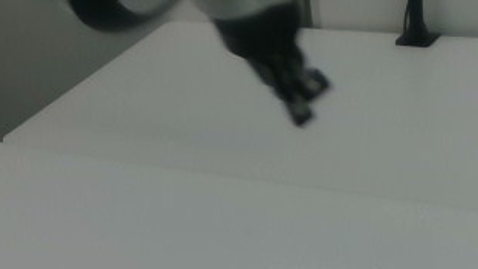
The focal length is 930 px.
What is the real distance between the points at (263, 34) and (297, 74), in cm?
5.4
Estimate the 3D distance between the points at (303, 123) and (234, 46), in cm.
13.5
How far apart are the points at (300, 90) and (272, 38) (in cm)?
6.0
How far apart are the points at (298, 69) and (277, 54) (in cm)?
2.6
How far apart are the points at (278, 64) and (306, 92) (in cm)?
3.3
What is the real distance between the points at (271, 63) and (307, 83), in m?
0.038
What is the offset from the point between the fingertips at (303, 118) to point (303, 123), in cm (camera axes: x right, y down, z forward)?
0.0, 0.6, -1.7
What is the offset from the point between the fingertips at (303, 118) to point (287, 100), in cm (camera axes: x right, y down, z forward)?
-1.5, -1.0, -5.1
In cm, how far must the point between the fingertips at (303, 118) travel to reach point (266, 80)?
7.0
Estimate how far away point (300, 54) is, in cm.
77.3
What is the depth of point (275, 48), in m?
0.757
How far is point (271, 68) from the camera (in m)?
0.792
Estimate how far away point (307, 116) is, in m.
0.872
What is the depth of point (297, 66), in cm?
78.0
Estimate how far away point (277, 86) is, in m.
0.814
